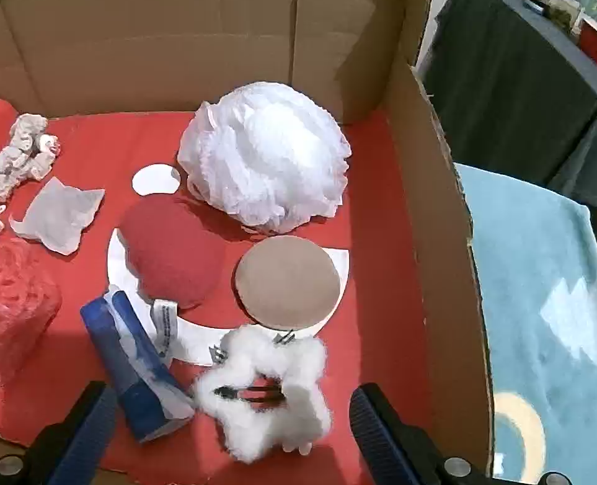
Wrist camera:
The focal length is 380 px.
Work out how far the surface at column 414, row 236 is from the camera's viewpoint. A rough figure will do.
19 cm

which is deeper the surface at column 358, row 455 or the surface at column 514, row 283
The surface at column 514, row 283

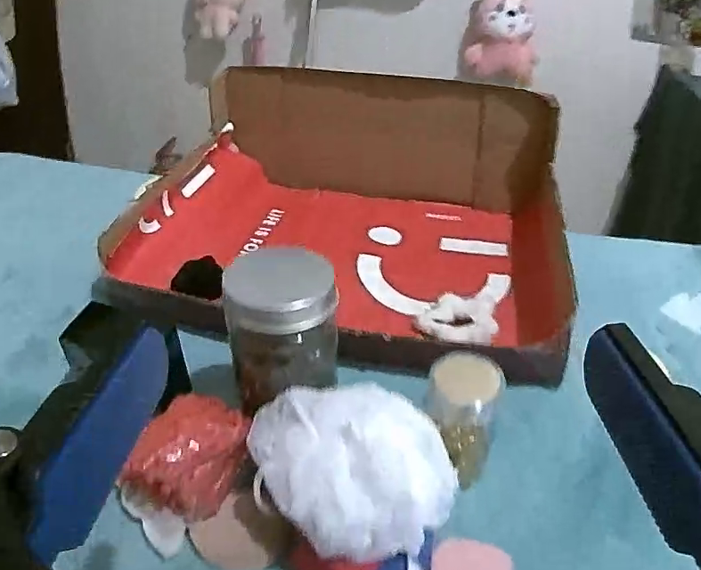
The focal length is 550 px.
Work out how far the surface at column 620, row 293 is from the camera's viewpoint. A rough figure will do.
46 cm

which is deeper the surface at column 587, row 459 or the surface at column 566, row 384
The surface at column 566, row 384

